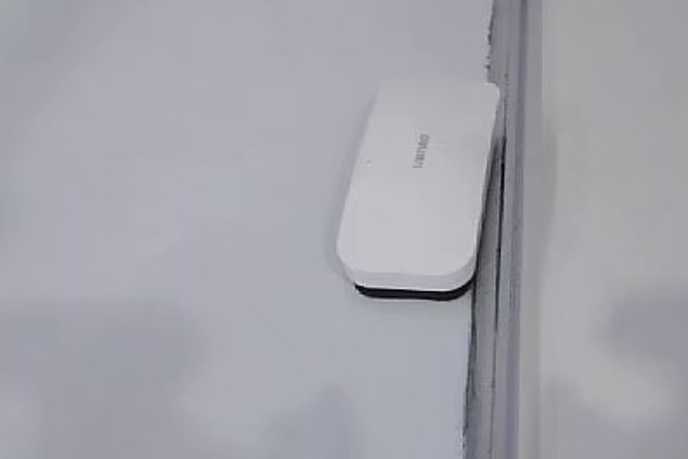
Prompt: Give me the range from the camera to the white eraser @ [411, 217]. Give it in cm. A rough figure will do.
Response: 38 cm

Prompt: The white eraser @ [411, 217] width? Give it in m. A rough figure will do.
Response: 0.06 m

